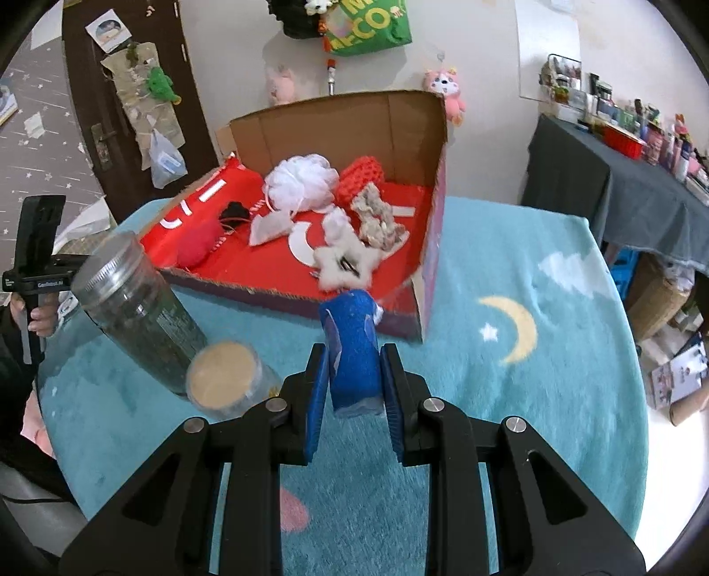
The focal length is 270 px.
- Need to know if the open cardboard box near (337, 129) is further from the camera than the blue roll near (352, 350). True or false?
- true
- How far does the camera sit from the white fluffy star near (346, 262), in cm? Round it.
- The camera is 25cm from the white fluffy star near (346, 262).
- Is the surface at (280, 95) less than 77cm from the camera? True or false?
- false
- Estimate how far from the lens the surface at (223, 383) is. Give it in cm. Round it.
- About 10cm.
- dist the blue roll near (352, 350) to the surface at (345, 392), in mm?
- They're about 19mm apart.
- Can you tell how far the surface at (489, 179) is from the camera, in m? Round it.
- 1.09m, roughly.
